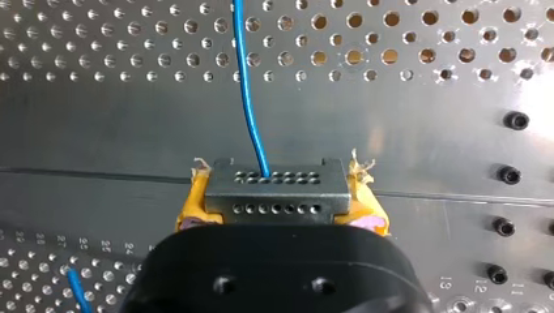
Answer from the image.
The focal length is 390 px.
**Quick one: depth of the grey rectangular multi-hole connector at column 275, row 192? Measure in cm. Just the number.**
11.2

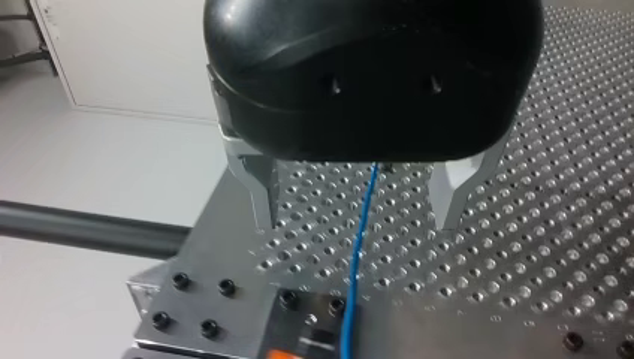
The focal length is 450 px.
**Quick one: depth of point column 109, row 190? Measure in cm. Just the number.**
139.8

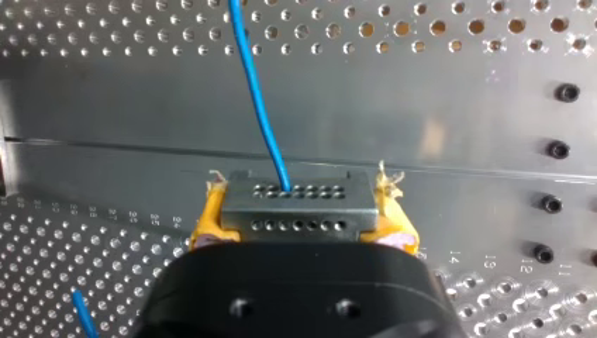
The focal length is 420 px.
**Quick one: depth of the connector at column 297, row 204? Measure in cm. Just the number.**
11.3

